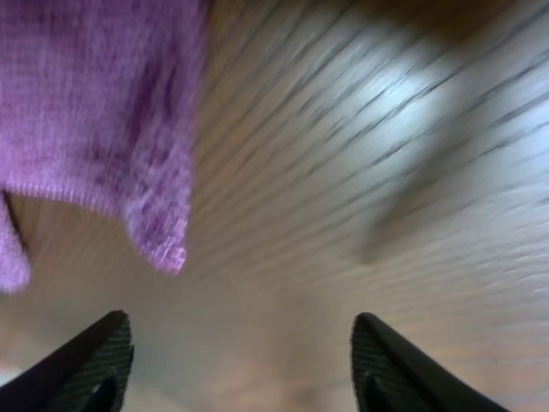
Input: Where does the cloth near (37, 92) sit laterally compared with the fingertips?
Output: Left by 44mm.
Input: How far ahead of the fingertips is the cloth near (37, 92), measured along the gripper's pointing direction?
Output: 12mm.
